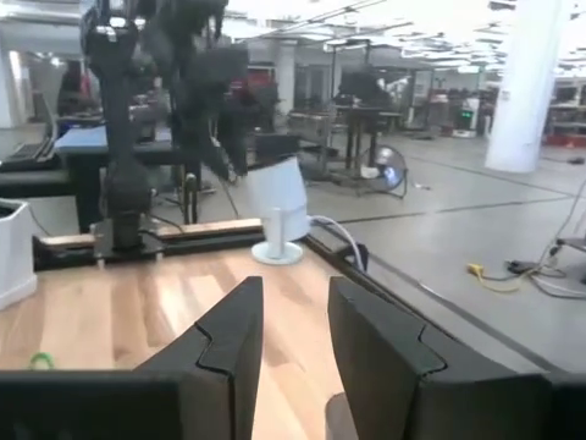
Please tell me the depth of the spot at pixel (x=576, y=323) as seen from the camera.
237.3 centimetres
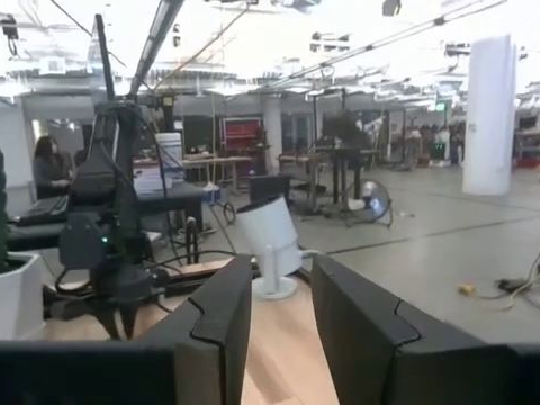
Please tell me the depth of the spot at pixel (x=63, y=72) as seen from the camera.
451.2 centimetres
